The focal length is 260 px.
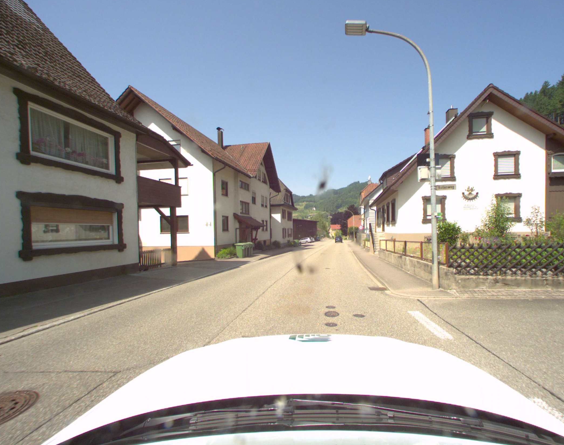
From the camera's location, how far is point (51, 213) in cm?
847

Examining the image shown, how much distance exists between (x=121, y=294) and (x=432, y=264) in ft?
28.7

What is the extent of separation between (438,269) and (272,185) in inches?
1108

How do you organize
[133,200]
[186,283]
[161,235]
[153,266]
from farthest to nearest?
1. [161,235]
2. [153,266]
3. [133,200]
4. [186,283]

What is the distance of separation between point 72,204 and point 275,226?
31.5 meters

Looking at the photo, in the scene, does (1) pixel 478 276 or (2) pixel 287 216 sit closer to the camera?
(1) pixel 478 276

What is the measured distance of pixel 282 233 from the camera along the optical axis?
4044 centimetres

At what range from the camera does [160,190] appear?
41.6ft

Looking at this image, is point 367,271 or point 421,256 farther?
point 367,271

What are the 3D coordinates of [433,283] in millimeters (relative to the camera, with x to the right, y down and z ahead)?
(4149, 1633, 6682)

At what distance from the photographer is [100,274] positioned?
31.7 ft

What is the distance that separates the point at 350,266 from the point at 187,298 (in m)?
8.94

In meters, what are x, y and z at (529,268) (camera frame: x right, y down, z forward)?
(5.99, 1.09, 5.70)

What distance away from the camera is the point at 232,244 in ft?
75.3

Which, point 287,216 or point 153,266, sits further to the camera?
point 287,216

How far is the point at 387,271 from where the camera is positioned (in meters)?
10.3

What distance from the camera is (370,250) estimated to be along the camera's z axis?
2275cm

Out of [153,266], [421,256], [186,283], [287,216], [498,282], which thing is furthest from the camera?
[287,216]

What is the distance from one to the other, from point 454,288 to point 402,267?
444 cm

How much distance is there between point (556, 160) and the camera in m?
13.8

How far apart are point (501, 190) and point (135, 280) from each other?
19.2m

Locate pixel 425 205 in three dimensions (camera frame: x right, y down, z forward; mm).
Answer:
(8909, -1007, 15359)

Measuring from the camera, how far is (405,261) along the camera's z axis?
10.3m
